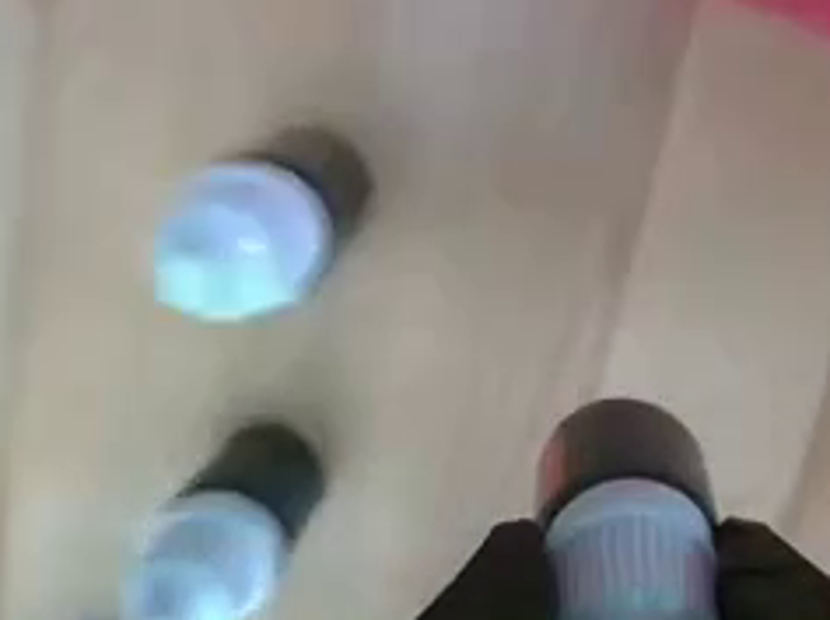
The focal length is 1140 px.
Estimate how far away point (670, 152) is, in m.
0.159
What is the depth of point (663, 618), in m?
0.091
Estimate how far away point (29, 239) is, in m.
0.173
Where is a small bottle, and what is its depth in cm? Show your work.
Pixel: (260, 218)
Edge pixels: (229, 159), (293, 303)
Apparent span = sqrt((293 - 229)**2 + (303 - 159)**2) = 158 px
Physical span ~ 1.9 cm
Depth = focal length * physical span / apparent span = 1140 * 1.9 / 158 = 13.7 cm
